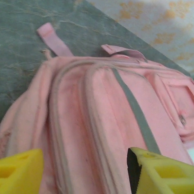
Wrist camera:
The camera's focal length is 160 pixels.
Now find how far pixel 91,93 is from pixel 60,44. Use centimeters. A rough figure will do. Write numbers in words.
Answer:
Twelve centimetres
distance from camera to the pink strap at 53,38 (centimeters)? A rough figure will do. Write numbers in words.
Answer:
Twenty-three centimetres
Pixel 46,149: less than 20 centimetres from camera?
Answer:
Yes
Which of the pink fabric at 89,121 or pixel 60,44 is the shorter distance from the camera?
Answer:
The pink fabric at 89,121
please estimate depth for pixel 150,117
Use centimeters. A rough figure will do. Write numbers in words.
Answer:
Twenty-one centimetres
